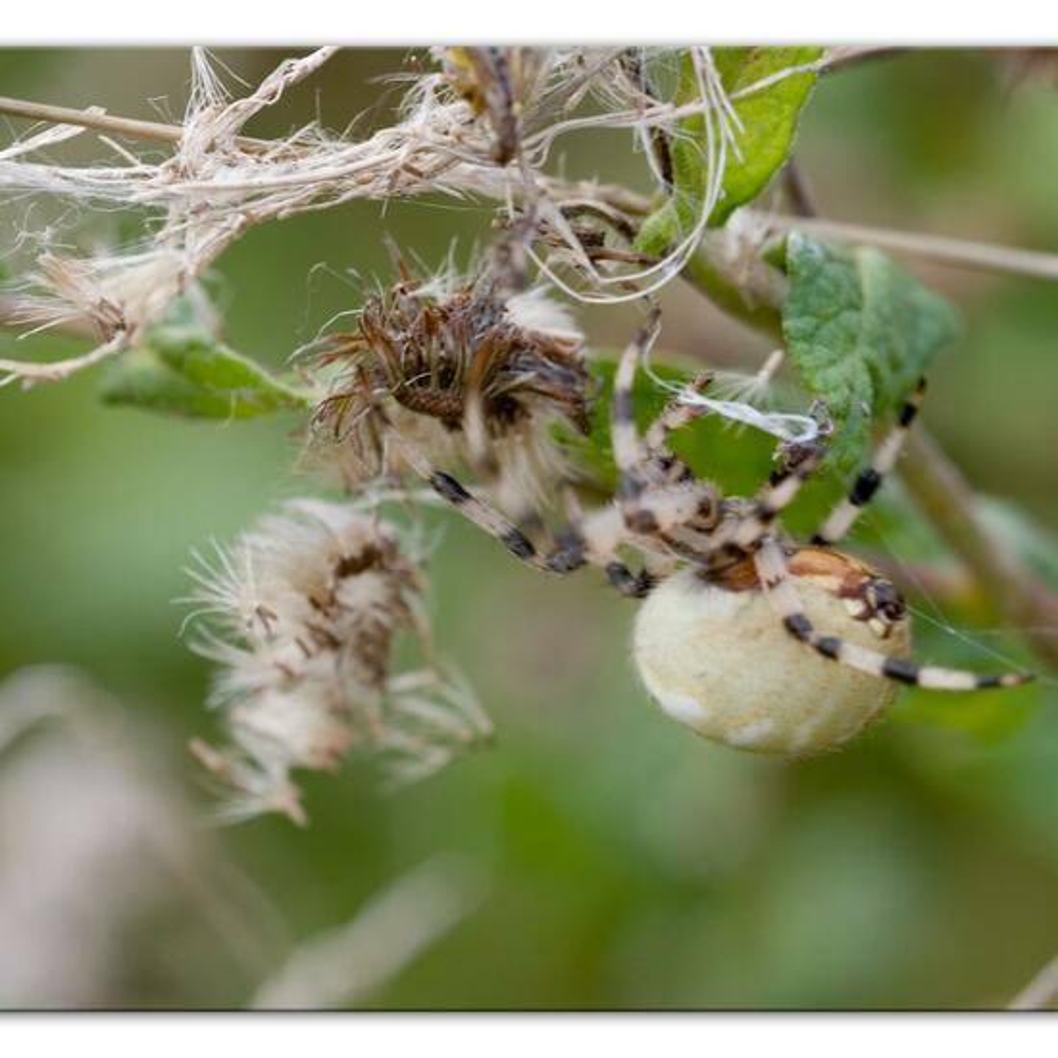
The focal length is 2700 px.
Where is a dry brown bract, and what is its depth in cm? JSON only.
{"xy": [458, 383], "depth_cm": 11.7}
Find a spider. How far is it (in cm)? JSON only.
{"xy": [739, 585], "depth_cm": 11.8}
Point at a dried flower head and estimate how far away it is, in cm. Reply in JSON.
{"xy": [324, 656], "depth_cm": 13.3}
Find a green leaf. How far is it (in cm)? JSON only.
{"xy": [858, 333], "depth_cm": 12.1}
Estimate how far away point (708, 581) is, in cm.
11.9
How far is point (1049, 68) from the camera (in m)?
0.15
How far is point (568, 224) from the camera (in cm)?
11.4
